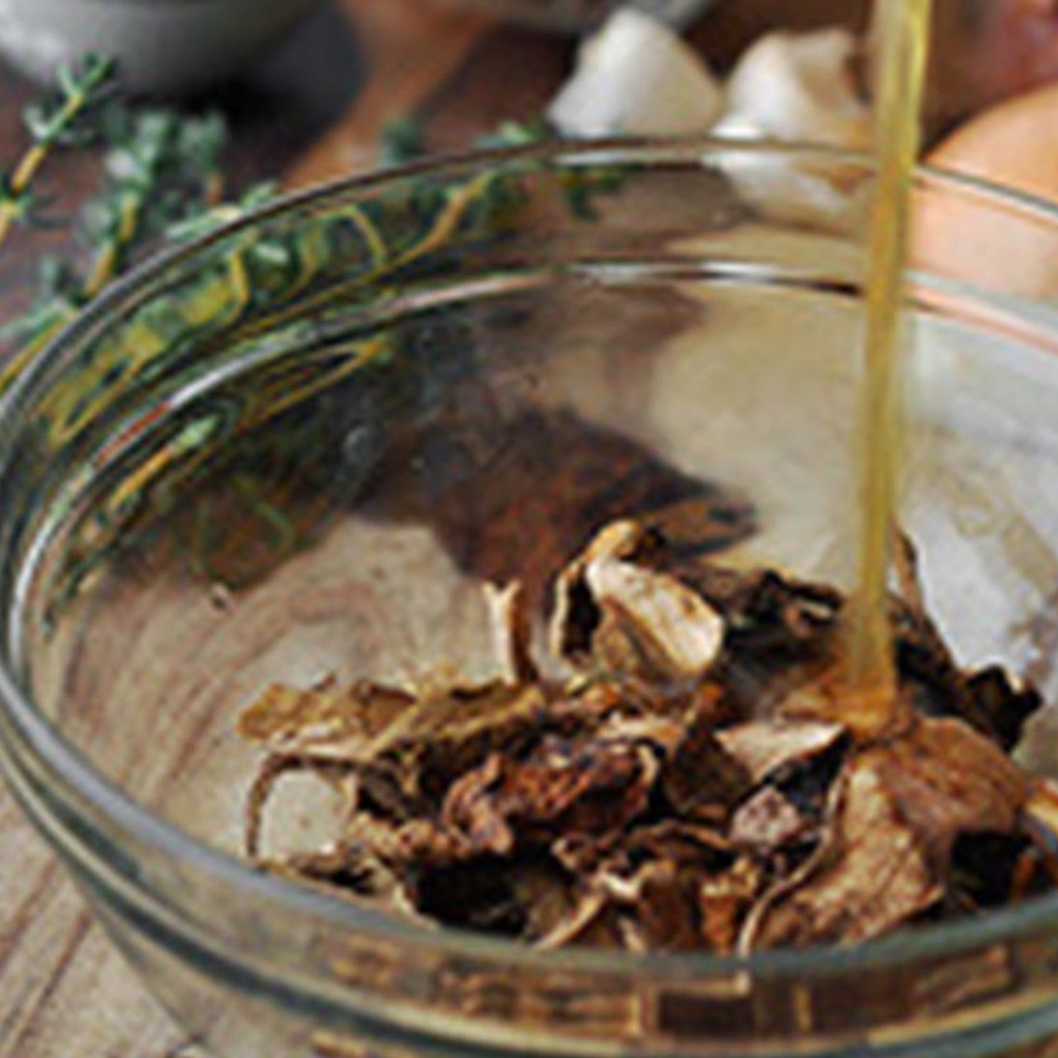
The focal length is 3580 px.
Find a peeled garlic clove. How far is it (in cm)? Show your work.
Location: (796, 113)
Endpoints: (793, 34), (801, 223)
Size in the image = sqrt((801 - 793)**2 + (223 - 34)**2) = 189 px
Actual size ~ 2.6 cm
Depth = focal length * actual size / size in the image = 3580 * 2.6 / 189 = 49.2 cm
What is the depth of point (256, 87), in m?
0.531
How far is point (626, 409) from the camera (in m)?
0.414
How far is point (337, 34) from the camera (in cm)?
55.1
